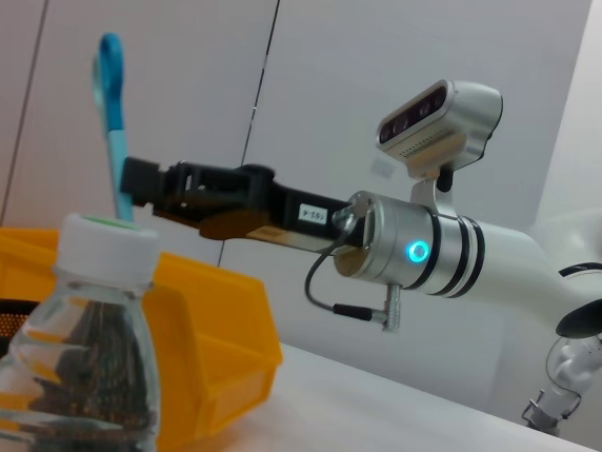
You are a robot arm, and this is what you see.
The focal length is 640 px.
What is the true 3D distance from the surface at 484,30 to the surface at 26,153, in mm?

578 millimetres

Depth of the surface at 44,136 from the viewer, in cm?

56.1 centimetres

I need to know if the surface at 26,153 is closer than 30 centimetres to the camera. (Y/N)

N

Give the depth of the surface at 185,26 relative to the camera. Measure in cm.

71.6 centimetres

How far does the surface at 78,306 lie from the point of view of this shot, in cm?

20.2 centimetres

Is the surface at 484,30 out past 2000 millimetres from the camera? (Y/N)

N

